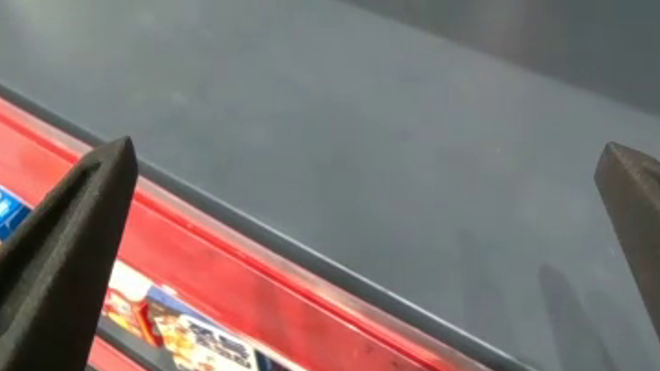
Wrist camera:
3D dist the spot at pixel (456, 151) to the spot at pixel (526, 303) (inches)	3.1
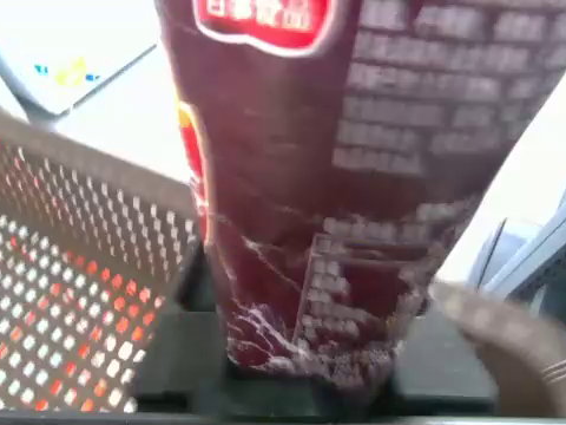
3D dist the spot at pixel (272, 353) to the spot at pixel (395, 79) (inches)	1.9
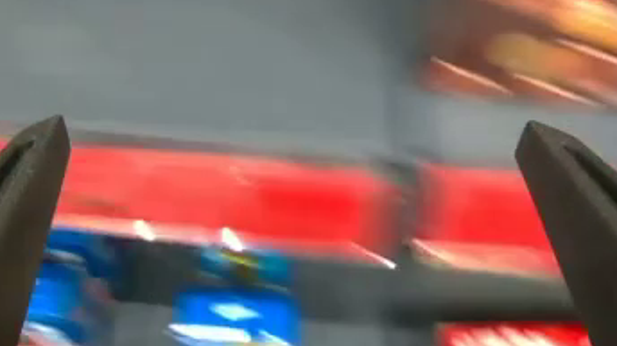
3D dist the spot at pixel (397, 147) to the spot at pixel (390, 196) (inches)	1.0
